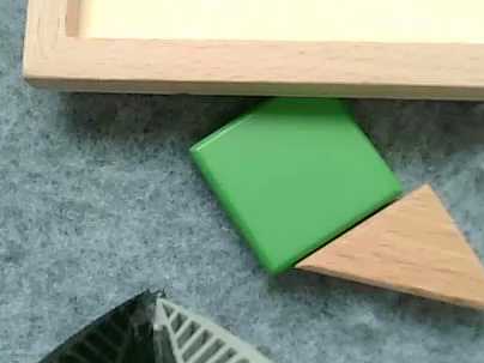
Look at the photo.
the green square physical width	3 cm
the green square range from camera	12 cm
Euclidean distance the wooden triangle located at [410, 247] to the square wooden tray located at [447, 19]	5 cm
